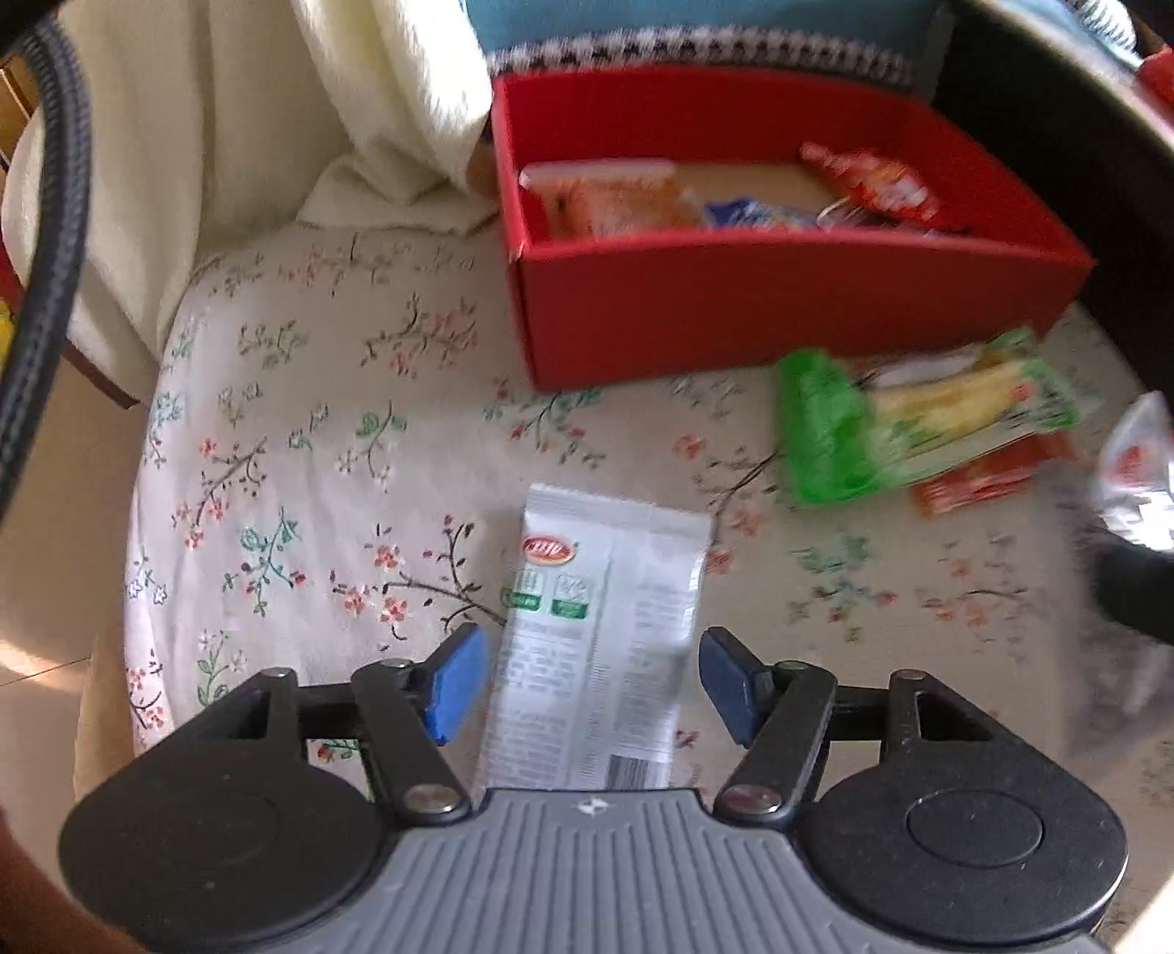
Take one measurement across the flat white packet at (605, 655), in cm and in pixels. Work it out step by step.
Real span ≈ 5.8 cm
Edge pixels: (503, 636), (686, 670)
Span in pixels = √((686 - 503)² + (670 - 636)²) = 186 px
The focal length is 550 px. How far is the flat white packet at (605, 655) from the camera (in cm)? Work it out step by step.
Depth = focal length · real span / span in pixels = 550 · 5.8 / 186 = 17.2 cm
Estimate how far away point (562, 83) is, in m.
0.232
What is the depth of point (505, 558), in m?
0.184
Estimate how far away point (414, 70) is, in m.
0.176
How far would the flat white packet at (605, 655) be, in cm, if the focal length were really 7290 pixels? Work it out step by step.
Depth = focal length · real span / span in pixels = 7290 · 5.8 / 186 = 227.3 cm
